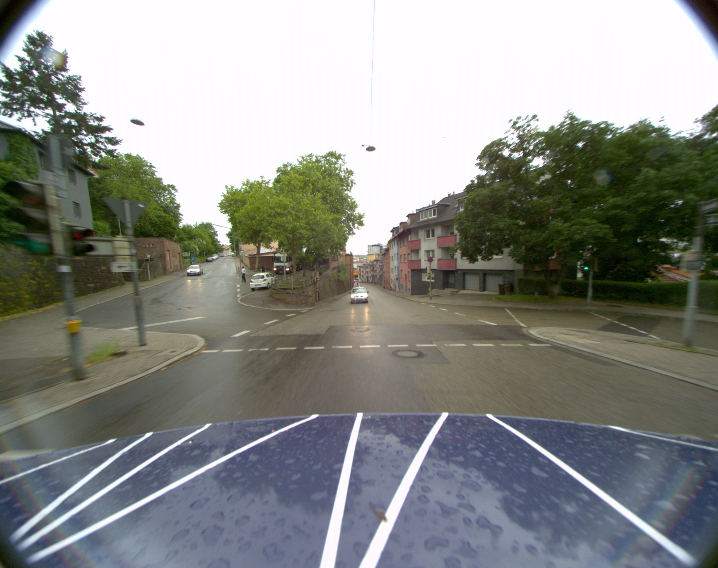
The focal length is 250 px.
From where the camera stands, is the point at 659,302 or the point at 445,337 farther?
the point at 659,302

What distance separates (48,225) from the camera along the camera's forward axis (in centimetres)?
396

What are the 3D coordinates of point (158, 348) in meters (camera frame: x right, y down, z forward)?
(-5.66, 1.73, 7.07)

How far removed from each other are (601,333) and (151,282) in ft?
126

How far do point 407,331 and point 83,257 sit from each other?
839 cm

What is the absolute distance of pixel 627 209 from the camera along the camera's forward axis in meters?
12.4

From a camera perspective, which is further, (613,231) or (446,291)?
(446,291)

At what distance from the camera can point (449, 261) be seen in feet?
96.3

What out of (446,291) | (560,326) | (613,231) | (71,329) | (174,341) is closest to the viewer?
(71,329)

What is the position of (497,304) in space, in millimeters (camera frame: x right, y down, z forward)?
(10547, 1342, 19397)

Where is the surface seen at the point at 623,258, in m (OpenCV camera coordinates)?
(21.30, -2.28, 20.41)

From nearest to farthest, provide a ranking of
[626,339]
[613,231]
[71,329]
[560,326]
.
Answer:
[71,329] → [626,339] → [560,326] → [613,231]

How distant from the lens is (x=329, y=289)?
3699 cm

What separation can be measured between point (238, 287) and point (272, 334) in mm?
19021

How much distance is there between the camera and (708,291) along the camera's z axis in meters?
12.8

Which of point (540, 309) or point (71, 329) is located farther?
point (540, 309)

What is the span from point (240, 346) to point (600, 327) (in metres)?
14.7

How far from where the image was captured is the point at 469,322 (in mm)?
11238

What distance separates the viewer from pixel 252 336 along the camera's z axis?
28.8ft

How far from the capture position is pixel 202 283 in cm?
2806

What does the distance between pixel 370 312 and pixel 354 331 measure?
263 inches

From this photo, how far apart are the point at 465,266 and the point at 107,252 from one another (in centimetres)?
2780

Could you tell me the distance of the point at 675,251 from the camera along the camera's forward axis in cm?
2446
